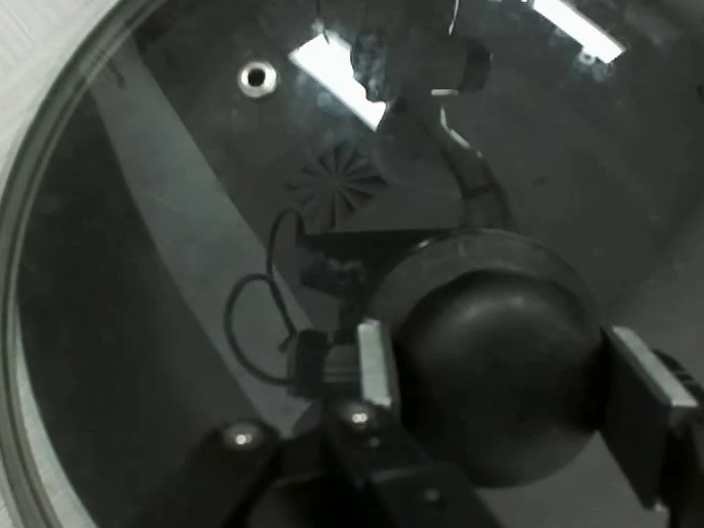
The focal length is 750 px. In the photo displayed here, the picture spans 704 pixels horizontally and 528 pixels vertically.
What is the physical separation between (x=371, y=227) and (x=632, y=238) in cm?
7.5

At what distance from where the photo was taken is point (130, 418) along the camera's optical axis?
21.4 cm

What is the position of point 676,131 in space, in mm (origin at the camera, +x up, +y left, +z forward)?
(37, -92, 213)

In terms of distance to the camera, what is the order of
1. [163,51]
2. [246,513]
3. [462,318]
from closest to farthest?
[246,513], [462,318], [163,51]

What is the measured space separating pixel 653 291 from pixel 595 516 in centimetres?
6.8

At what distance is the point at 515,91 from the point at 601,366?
87 mm

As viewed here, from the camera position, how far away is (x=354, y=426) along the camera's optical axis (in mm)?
123

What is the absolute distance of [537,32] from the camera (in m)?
0.210

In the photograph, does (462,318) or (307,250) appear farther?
(307,250)

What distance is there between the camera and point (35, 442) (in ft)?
0.701

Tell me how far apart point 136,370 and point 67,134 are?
2.69 inches

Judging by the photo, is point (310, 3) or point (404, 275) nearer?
point (404, 275)

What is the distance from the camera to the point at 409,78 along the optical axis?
0.210m

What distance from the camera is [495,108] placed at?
0.693ft

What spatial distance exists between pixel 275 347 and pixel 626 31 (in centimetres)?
13.2

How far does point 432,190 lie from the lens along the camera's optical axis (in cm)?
21.2

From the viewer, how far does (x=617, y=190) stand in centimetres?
21.3

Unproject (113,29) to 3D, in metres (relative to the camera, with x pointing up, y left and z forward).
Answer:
(0.064, 0.065, 0.206)

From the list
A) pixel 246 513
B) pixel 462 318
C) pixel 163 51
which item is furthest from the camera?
pixel 163 51

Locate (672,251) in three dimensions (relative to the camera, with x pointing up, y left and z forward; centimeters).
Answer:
(0.4, -9.2, 21.5)

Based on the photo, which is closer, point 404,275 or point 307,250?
point 404,275

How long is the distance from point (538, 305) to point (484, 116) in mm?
71

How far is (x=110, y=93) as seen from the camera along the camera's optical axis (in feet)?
0.682
